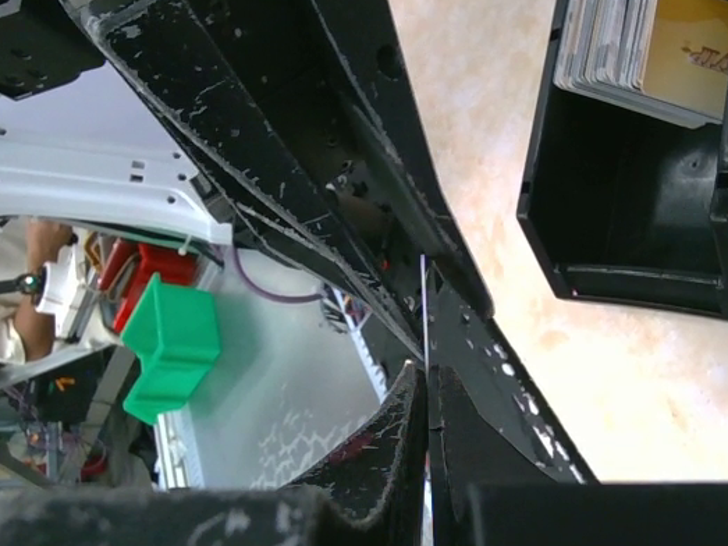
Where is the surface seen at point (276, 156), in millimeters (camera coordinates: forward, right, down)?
(164, -22, -30)

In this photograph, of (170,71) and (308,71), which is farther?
(308,71)

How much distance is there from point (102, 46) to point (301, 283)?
1.751ft

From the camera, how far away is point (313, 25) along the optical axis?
0.533 feet

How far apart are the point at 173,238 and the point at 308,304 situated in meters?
0.295

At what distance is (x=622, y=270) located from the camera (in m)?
0.305

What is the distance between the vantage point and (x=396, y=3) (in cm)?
62.8

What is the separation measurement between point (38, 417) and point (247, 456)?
103.57 inches

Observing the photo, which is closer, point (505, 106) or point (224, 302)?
point (505, 106)

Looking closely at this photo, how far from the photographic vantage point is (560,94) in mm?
332

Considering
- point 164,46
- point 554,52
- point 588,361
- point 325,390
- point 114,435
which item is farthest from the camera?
point 114,435

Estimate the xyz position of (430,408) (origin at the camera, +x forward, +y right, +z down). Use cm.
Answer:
(11.0, 1.2, 2.5)

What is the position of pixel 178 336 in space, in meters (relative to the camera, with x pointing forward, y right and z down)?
(0.786, -0.227, 0.080)

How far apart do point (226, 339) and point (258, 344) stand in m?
0.091

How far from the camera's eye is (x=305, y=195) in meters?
0.167

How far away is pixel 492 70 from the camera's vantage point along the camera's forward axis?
48.7 cm

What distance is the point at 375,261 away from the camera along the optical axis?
0.175 meters

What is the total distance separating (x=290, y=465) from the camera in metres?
0.626

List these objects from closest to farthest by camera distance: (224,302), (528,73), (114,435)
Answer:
(528,73) → (224,302) → (114,435)

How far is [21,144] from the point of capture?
44.5 cm

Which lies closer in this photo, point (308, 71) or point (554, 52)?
point (308, 71)

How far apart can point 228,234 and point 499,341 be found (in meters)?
0.220

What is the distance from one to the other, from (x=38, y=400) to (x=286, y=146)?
3.139 meters
